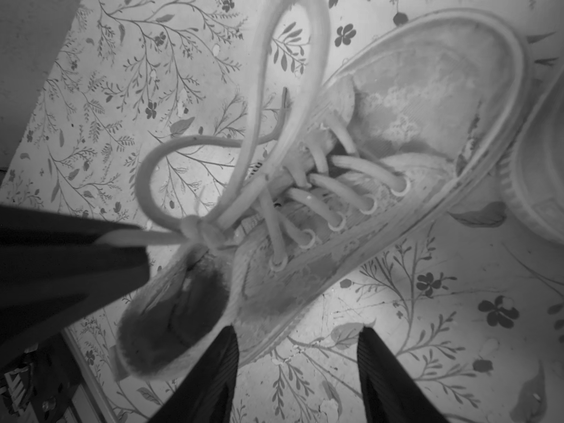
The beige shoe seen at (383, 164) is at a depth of 11.3 cm.
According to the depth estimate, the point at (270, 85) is 20.1 cm from the camera.
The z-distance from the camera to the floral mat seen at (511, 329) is 12.1 cm.
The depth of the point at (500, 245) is 12.6 cm.
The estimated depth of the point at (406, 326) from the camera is 14.3 cm.
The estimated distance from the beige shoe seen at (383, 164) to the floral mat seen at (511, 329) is 11.1 cm.
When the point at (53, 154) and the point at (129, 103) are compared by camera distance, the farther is the point at (53, 154).
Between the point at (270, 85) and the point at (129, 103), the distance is 18.3 cm.
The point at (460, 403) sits 12.8 cm from the camera.
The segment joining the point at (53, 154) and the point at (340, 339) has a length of 41.9 cm.
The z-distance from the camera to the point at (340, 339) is 15.9 cm.
